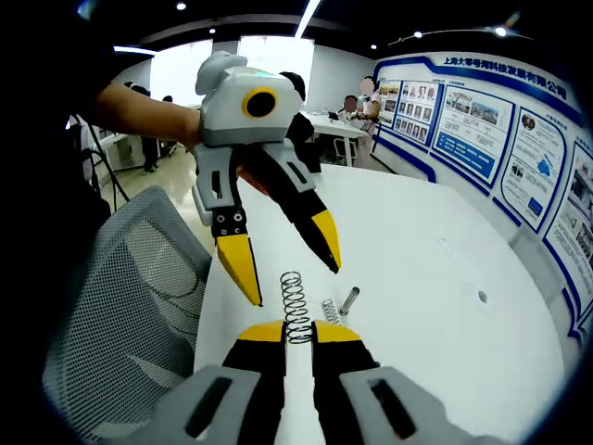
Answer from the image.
- Which is the closer of the two, the surface at <215, 80> or the surface at <350, 104>?
- The surface at <215, 80>, by the look of it.
- What's the distance to the surface at <259, 198> from the camera position?
- It's about 0.50 meters away.
- Can you tell how far the surface at <424, 151> is from the camera?
- Roughly 2.36 meters.
- Tell me how far into the scene the surface at <321, 97> sits, measured from the camera.
- That's 3.78 meters.
